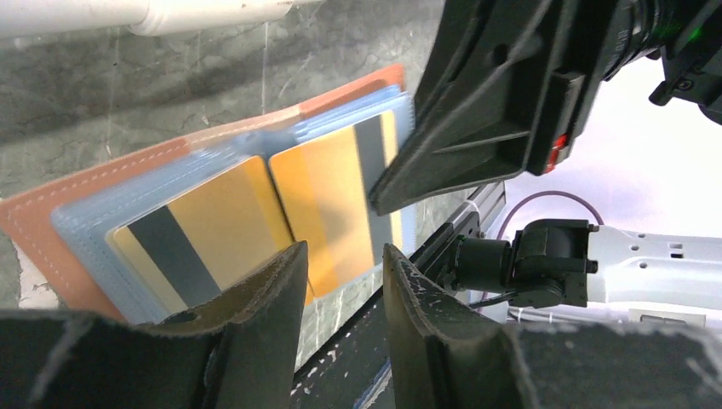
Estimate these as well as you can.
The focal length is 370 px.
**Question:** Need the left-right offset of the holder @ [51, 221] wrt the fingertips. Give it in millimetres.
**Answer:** 90 mm to the left

